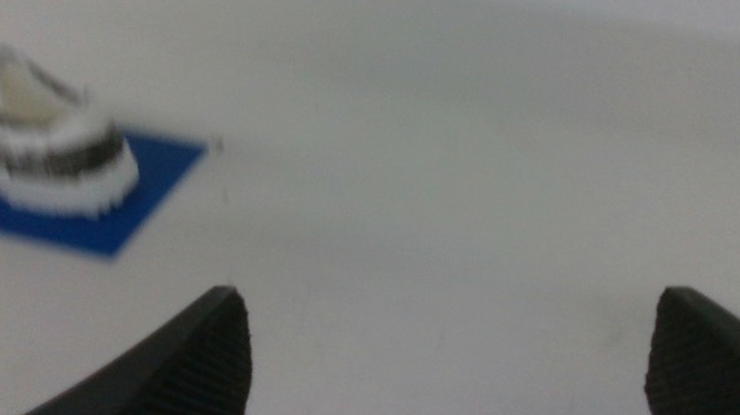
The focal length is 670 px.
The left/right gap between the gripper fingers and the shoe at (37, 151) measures 20 cm left.
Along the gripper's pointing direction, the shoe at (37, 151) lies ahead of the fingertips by 21 cm.
